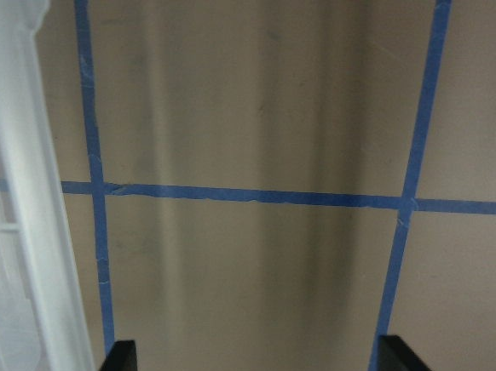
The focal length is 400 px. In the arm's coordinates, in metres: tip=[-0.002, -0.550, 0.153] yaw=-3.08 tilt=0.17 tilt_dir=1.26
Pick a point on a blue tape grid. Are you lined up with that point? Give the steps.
Blue tape grid: at (249, 195)
Going straight down, the gripper lands at: (253, 223)
Offset right in the picture ~ -0.003 m
Offset up in the picture ~ 0.024 m
Picture right, in the arm's axes = (cos(yaw), sin(yaw)) = (cos(-3.08), sin(-3.08)) = (-0.998, -0.062)
Picture up, in the arm's axes = (-sin(yaw), cos(yaw)) = (0.062, -0.998)
Move = offset right * picture right + offset up * picture up = -0.003 * (-0.998, -0.062) + 0.024 * (0.062, -0.998) = (0.004, -0.024) m
Goal = tip + move = (-0.002, -0.550) + (0.004, -0.024) = (0.002, -0.574) m
Length of the move = sqrt(0.004**2 + (-0.024)**2) = 0.024 m
Lined up (within 0.02 m)? 0.024 >= 0.02, so no
